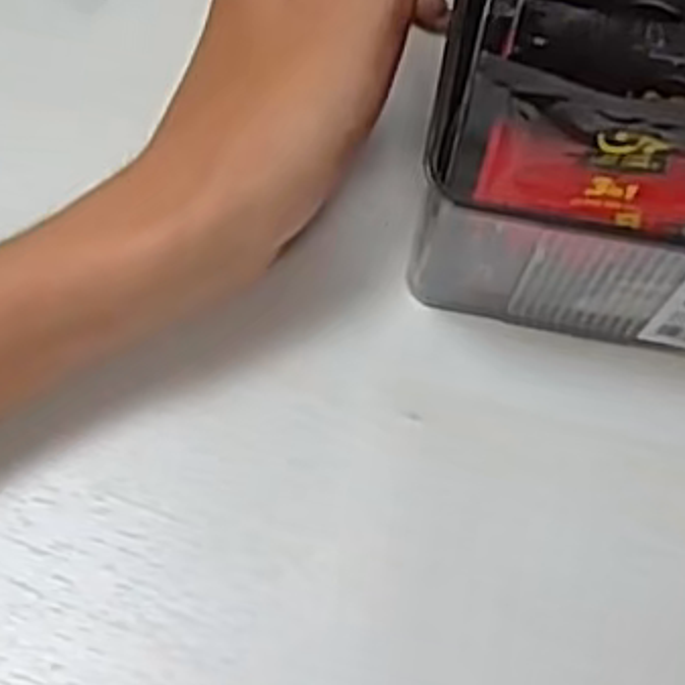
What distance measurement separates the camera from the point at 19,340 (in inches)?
10.69

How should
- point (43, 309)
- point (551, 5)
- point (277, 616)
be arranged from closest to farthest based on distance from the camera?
point (551, 5) → point (43, 309) → point (277, 616)

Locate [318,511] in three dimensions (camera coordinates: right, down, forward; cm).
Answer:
(-0.6, 4.1, 31.0)

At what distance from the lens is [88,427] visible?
31.3cm

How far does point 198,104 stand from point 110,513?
0.102m

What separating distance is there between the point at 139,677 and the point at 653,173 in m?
0.163

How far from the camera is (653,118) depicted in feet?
0.779

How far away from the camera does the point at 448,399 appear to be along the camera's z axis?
324mm

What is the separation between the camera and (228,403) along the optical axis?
0.316 metres

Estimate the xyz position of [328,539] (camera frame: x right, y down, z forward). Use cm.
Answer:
(-0.4, 4.7, 30.9)

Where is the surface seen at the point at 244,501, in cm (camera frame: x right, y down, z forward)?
(-2.4, 3.8, 30.9)

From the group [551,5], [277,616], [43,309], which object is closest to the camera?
[551,5]

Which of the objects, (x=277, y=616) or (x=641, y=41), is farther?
(x=277, y=616)

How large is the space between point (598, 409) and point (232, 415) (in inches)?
3.74

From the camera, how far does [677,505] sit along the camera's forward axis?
1.044 feet

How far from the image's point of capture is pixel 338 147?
27.7 cm

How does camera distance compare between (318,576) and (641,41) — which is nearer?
(641,41)

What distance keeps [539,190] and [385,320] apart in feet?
0.248

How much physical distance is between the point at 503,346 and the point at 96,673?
130 mm

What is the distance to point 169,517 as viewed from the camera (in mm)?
308

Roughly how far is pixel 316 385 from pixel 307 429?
1.2cm

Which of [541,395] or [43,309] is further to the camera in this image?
[541,395]

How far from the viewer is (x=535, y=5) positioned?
24.2 cm
